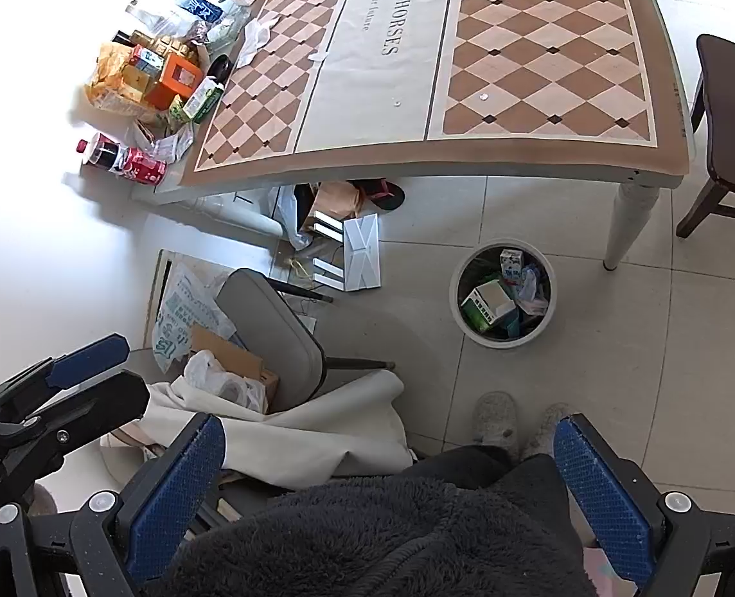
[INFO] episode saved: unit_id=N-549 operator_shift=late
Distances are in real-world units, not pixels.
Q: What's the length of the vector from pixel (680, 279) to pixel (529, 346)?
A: 51.8cm
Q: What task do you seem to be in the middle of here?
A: It looks like tidying up the room, perhaps by clearing away rubbish.
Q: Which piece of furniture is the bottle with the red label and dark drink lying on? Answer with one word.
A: Table
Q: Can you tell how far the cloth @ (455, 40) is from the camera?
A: 49.9cm
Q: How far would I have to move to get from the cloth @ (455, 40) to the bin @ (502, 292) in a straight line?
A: 60.4cm
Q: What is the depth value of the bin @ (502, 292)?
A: 92.5cm
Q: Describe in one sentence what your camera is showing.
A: A view down into a cluttered room shows a table with a brown diamond-patterned cover, a round white container of rubbish on a tiled floor, chairs, and a person in dark fluffy clothing, with blue-padded gripper jaws at the edges.
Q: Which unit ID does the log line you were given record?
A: The log line records the unit ID N-549.
